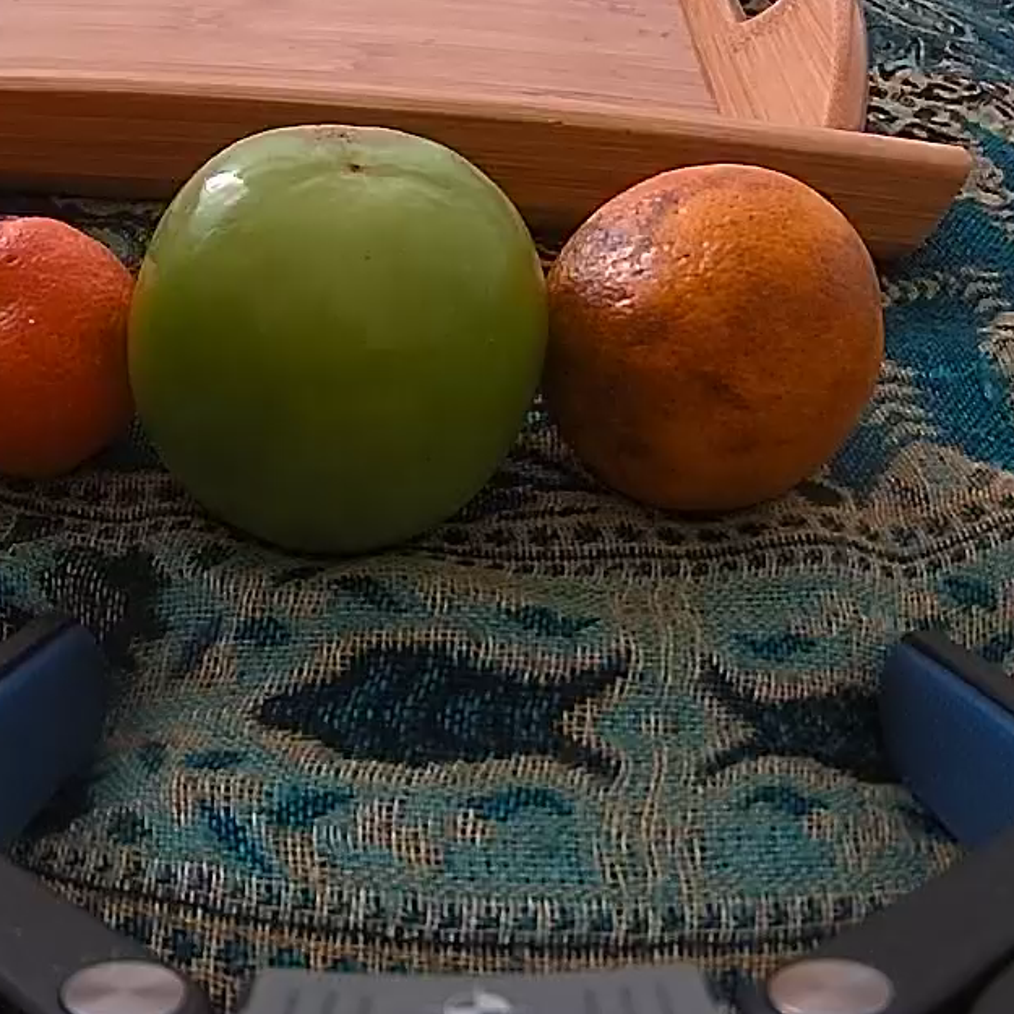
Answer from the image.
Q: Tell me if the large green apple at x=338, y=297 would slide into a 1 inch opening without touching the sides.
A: no
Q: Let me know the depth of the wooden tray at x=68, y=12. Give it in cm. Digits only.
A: 31.1
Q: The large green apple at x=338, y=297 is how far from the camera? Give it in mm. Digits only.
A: 145
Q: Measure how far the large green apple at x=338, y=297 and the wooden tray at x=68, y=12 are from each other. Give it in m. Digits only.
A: 0.212
